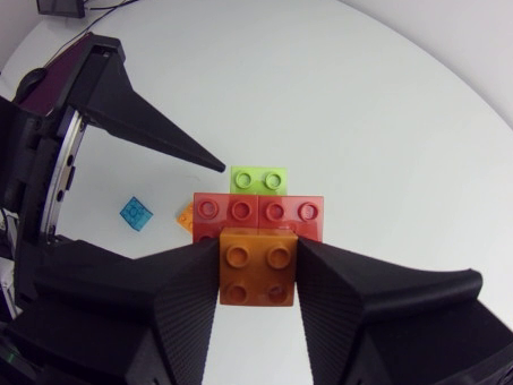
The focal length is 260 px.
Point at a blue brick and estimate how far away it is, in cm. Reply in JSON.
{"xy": [137, 215], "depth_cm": 29.8}
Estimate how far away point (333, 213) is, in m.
0.312
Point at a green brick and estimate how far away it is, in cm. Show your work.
Pixel: (255, 180)
Edge pixels: (231, 180), (285, 180)
Size in pixels = 285 - 231 = 54 px
Real size ≈ 3.0 cm
Depth = focal length × real size / size in pixels = 260 × 3.0 / 54 = 14.4 cm
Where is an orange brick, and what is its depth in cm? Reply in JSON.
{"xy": [257, 250], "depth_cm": 10.1}
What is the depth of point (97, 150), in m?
0.366
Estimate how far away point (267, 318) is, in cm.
26.1
